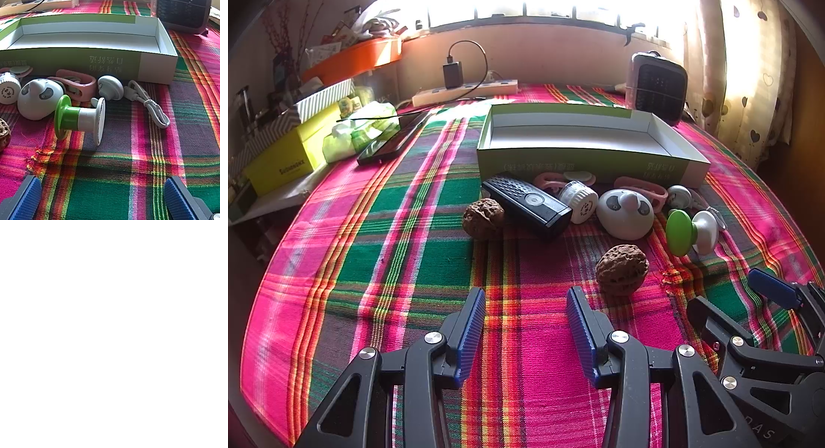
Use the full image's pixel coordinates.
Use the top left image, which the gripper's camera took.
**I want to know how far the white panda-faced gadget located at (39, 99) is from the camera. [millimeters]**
157 mm.

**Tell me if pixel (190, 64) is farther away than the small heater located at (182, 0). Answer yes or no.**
No.

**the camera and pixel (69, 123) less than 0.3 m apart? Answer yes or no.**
Yes.

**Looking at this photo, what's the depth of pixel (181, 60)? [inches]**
10.1 in.

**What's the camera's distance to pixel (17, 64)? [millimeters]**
200 mm.

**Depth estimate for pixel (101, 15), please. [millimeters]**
294 mm.

